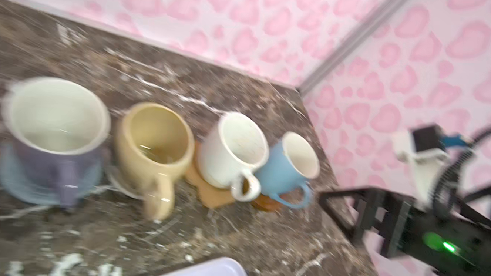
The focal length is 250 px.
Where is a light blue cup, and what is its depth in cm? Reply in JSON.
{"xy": [290, 167], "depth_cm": 40.2}
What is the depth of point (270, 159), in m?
0.425
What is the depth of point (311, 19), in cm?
62.2
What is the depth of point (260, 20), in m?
0.585
